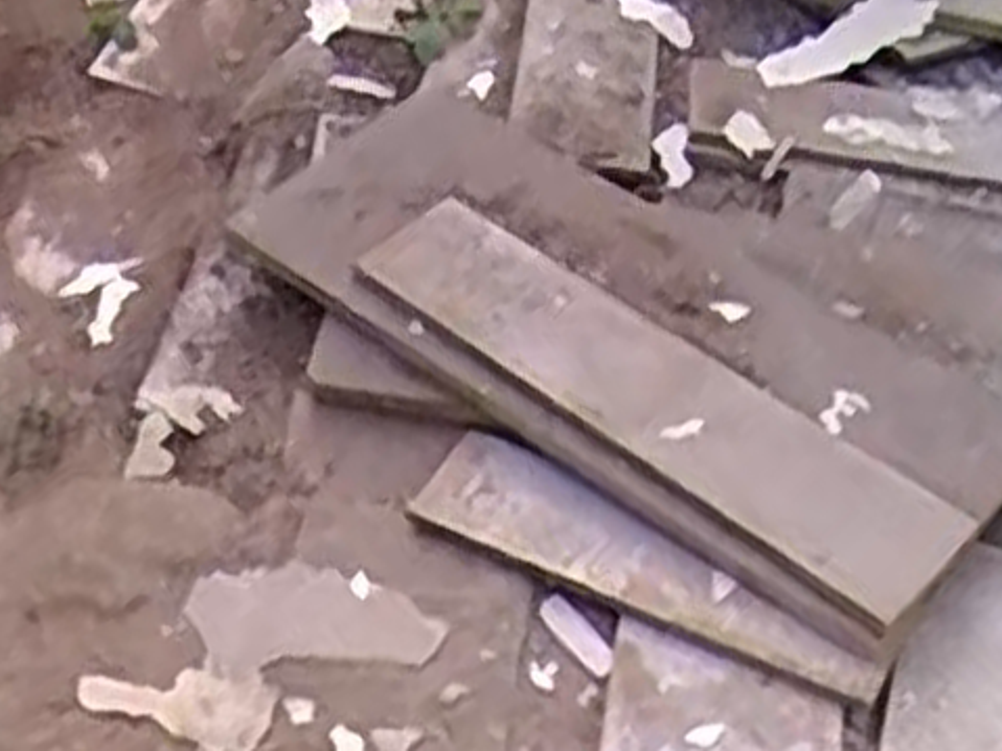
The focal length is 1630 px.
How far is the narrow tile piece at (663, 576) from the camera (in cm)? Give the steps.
Edge pixels: (434, 473), (886, 672)
Physical size ≈ 19.4 cm
Size in the image = √((886 - 434)² + (672 - 473)²) = 494 px
Distance from the camera = focal length · physical size / size in the image = 1630 · 19.4 / 494 = 64.0 cm
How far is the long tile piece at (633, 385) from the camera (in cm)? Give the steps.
Edge pixels: (404, 225), (934, 580)
Physical size ≈ 26.7 cm
Size in the image = √((934 - 404)² + (580 - 225)²) = 638 px
Distance from the camera = focal length · physical size / size in the image = 1630 · 26.7 / 638 = 68.2 cm
